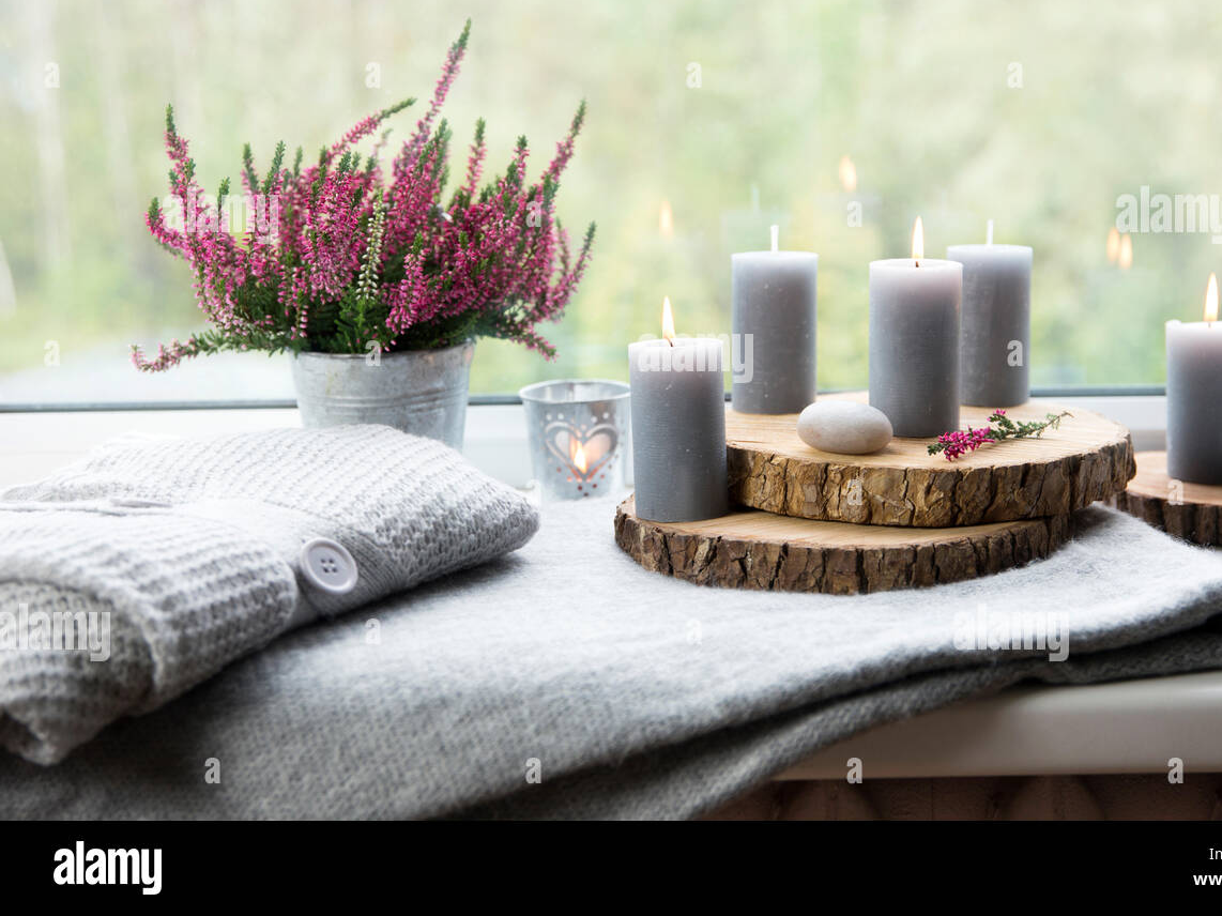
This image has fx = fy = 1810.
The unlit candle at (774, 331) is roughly 5.3cm across.
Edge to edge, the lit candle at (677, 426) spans 5.2cm.
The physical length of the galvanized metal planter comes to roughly 11.0cm.
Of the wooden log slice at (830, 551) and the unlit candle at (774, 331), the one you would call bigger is the wooden log slice.
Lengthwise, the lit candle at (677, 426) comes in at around 13.0cm.
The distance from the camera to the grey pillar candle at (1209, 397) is 117.6cm.
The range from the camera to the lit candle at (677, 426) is 105.1cm.
